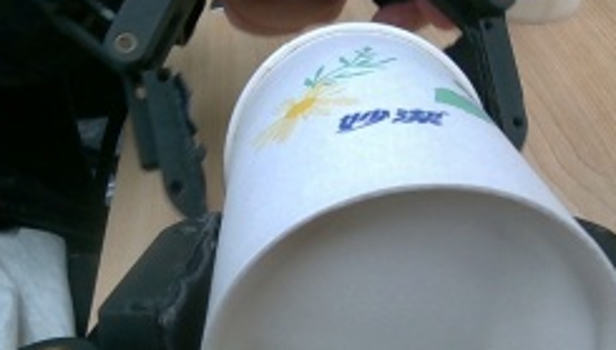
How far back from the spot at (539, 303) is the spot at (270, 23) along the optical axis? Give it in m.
0.128m.
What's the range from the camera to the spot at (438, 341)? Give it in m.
0.071m.
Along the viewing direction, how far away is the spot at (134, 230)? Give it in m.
0.307m.
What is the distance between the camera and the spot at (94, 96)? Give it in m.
0.427m.
